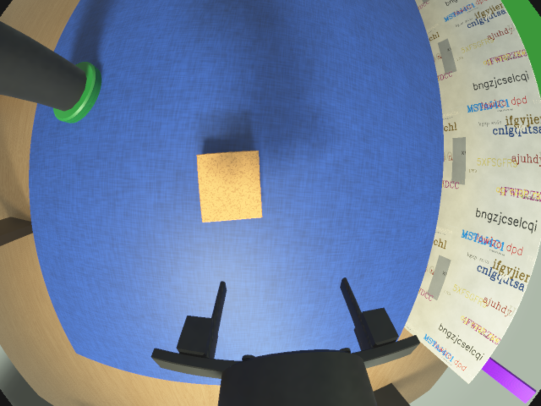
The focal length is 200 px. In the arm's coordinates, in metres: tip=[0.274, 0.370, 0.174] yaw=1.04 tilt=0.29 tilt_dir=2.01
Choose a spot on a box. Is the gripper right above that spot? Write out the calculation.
Box: at (229, 185)
Spot straight below the gripper: (258, 229)
Offset right in the image ≈ -0.033 m
Offset up in the image ≈ 0.056 m
Image right, in the arm's axes = (cos(yaw), sin(yaw)) = (cos(1.04), sin(1.04)) = (0.506, 0.862)
Image up, in the arm's axes = (-sin(yaw), cos(yaw)) = (-0.862, 0.506)
Move = offset right × image right + offset up × image up = -0.033 × (0.506, 0.862) + 0.056 × (-0.862, 0.506) = (-0.065, 0.000) m
New position = tip + move = (0.274, 0.370) + (-0.065, 0.000) = (0.209, 0.370) m
Distance to move = √((-0.065)² + 0.000²) = 0.065 m
Lined up (within 0.02 m)? 0.065 ≥ 0.02, so no
